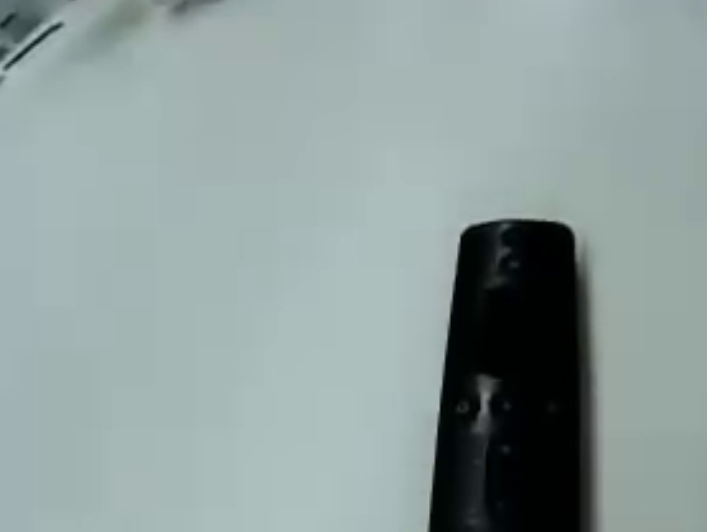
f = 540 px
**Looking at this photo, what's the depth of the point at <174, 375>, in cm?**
Approx. 19 centimeters.

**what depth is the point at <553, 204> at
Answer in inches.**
Approx. 7 inches.

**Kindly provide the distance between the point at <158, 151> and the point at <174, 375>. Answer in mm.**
Approx. 161 millimeters.

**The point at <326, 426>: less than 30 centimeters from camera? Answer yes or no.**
Yes.

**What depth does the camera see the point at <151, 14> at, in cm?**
Approx. 54 centimeters.

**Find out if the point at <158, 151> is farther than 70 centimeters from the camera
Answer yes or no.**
No.

